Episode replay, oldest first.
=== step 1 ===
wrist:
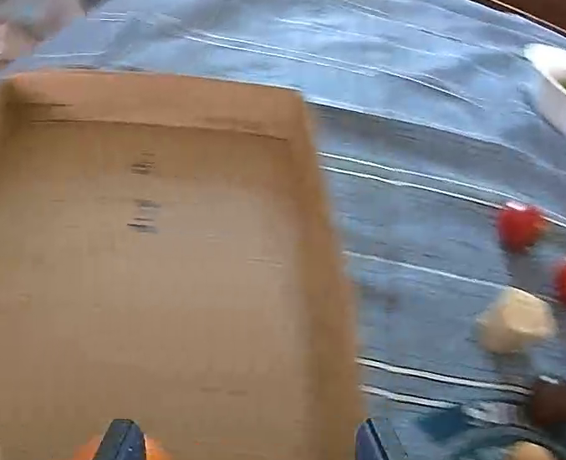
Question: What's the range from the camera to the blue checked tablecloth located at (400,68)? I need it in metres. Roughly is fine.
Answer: 0.46 metres.

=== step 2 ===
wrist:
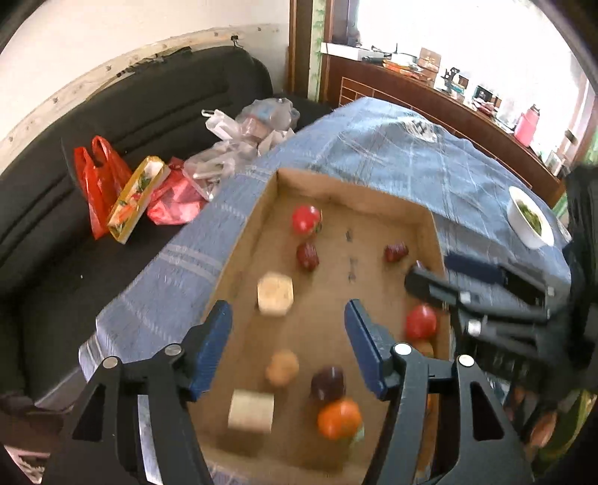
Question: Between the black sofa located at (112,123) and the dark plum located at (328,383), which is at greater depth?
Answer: The black sofa.

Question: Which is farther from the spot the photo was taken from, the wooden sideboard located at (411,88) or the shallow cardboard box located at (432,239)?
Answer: The wooden sideboard.

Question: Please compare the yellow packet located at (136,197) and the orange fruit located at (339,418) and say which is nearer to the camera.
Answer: The orange fruit.

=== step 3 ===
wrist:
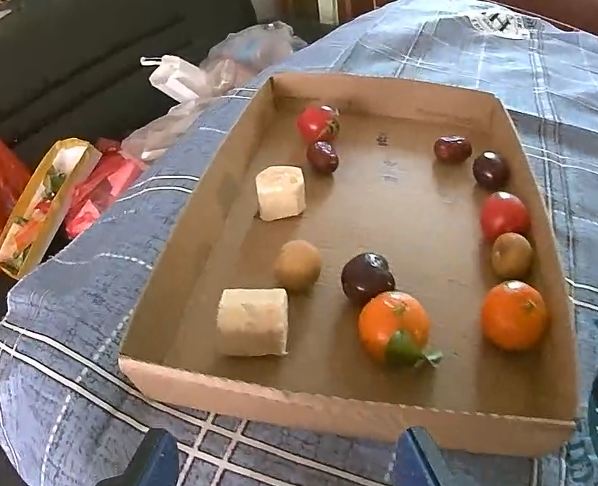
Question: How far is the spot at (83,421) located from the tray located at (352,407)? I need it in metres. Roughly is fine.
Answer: 0.13 metres.

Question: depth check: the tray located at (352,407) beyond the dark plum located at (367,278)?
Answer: No.

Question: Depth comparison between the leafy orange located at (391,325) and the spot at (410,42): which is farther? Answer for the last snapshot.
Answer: The spot at (410,42).

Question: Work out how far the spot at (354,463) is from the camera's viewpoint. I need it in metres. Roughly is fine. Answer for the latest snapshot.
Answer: 0.18 metres.

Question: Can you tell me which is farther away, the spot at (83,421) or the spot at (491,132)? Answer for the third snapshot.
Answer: The spot at (491,132).

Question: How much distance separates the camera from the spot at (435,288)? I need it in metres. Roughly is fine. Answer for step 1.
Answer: 0.28 metres.

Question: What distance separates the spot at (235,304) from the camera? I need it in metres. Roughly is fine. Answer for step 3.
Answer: 0.20 metres.

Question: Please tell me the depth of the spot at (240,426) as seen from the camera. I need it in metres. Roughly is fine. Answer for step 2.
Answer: 0.12 metres.

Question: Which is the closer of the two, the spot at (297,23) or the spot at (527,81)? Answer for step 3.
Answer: The spot at (527,81).

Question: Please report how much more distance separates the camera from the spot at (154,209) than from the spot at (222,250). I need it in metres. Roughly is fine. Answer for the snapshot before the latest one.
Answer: 0.39 metres.

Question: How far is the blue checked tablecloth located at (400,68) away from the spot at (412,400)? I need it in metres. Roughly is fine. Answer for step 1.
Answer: 0.33 metres.

